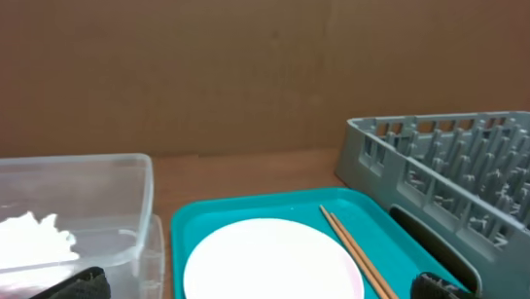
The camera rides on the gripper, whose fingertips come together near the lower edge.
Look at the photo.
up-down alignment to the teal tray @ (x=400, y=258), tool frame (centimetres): 19.9 down
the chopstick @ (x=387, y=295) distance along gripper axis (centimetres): 17.8
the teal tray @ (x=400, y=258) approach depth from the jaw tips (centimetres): 23.9
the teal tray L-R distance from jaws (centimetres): 17.5 right
